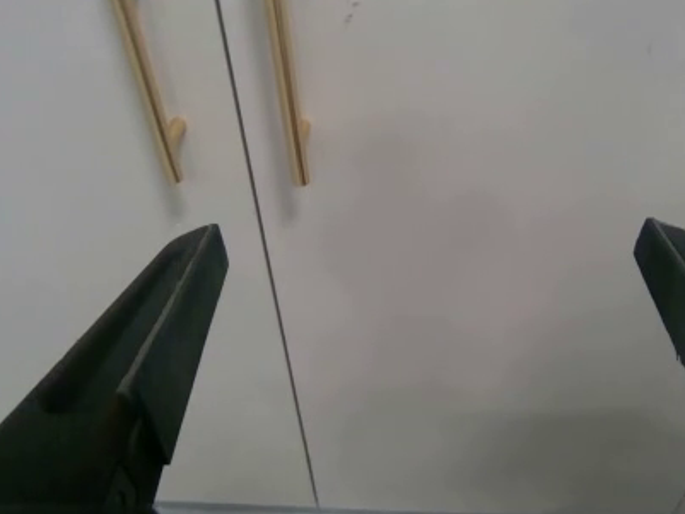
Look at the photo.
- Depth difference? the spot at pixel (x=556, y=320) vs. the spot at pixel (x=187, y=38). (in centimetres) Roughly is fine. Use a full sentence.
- The depth gap between the spot at pixel (x=187, y=38) and the farther spot at pixel (x=556, y=320) is 11 centimeters.
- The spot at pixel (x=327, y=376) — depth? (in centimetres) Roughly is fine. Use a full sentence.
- The distance from the camera to the spot at pixel (x=327, y=376) is 50 centimeters.
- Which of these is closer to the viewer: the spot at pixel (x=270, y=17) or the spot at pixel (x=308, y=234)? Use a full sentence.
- In the comparison between the spot at pixel (x=270, y=17) and the spot at pixel (x=308, y=234), the closer to the camera is the spot at pixel (x=270, y=17).
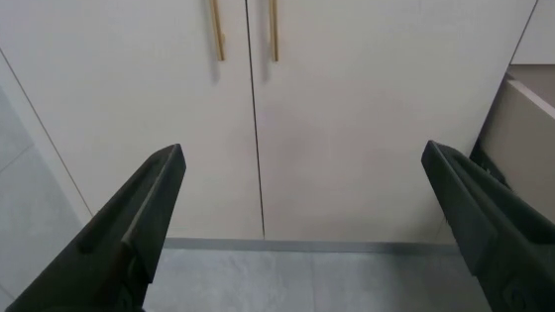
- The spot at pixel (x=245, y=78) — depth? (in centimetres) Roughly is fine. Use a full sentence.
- The distance from the camera to the spot at pixel (x=245, y=78) is 54 centimeters.
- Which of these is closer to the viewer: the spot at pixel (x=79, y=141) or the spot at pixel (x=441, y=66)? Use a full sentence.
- In the comparison between the spot at pixel (x=79, y=141) and the spot at pixel (x=441, y=66), the closer to the camera is the spot at pixel (x=441, y=66).
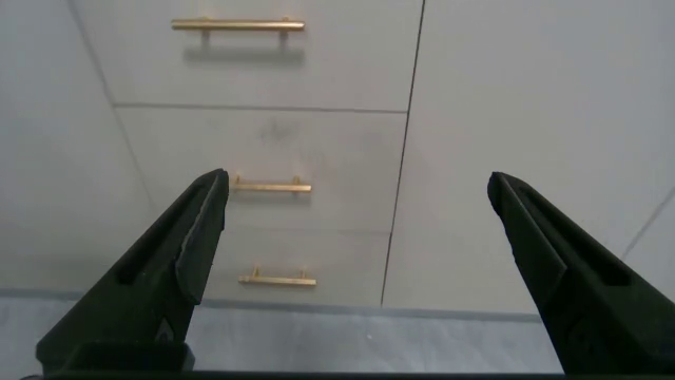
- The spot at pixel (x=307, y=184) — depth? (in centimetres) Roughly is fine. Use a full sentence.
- The distance from the camera to the spot at pixel (x=307, y=184) is 55 centimeters.
